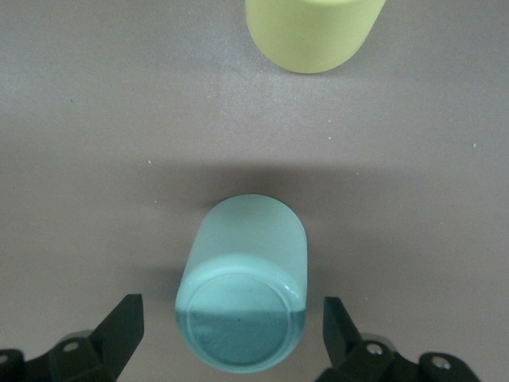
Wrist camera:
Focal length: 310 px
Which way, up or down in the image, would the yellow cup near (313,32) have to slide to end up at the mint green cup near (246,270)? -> down
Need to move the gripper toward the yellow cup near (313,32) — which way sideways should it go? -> right
